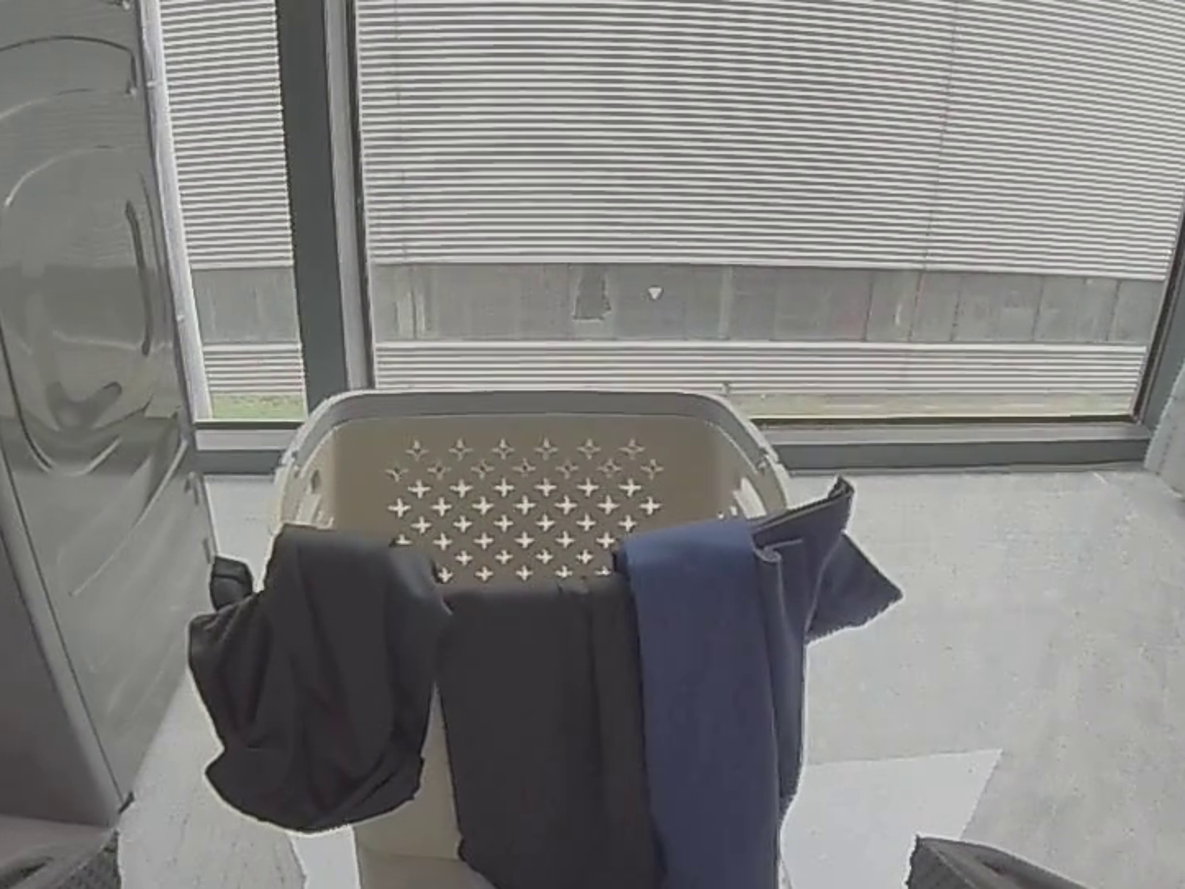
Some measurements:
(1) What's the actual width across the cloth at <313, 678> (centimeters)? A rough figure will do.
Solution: 17 cm
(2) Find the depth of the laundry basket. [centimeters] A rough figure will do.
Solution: 80 cm
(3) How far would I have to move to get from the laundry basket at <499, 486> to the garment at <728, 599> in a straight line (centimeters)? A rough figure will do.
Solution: 32 cm
